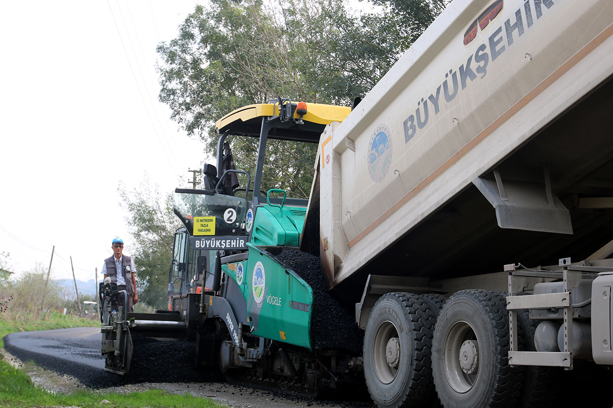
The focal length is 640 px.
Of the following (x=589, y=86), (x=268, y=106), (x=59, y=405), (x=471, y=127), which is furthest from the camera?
(x=268, y=106)

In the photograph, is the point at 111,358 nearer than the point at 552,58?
No

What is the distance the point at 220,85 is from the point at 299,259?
21.5 meters

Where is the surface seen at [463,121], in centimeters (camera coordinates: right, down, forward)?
(109, -58, 441)

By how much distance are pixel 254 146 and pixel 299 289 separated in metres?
14.1

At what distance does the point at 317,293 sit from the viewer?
600 centimetres

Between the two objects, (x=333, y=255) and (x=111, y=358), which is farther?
(x=111, y=358)

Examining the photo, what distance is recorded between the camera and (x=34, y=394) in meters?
5.90

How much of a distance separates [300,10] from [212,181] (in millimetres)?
14676

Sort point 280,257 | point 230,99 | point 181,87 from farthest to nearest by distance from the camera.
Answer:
point 181,87
point 230,99
point 280,257

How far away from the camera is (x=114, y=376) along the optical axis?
789cm

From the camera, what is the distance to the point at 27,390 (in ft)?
20.4

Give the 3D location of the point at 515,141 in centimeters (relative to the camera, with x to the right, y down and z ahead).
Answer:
(131, -39, 397)

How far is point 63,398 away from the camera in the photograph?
5630mm

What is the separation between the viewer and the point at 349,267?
581cm

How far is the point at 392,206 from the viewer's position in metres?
5.31

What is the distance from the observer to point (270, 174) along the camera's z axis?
18322 millimetres

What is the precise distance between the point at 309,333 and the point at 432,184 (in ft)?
6.15

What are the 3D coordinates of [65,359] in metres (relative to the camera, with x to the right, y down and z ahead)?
(-4.19, 2.71, 11.15)

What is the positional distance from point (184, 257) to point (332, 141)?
4264mm

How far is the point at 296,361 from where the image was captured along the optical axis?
6735 millimetres

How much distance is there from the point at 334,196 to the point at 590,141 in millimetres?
2701

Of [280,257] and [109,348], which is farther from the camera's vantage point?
[109,348]
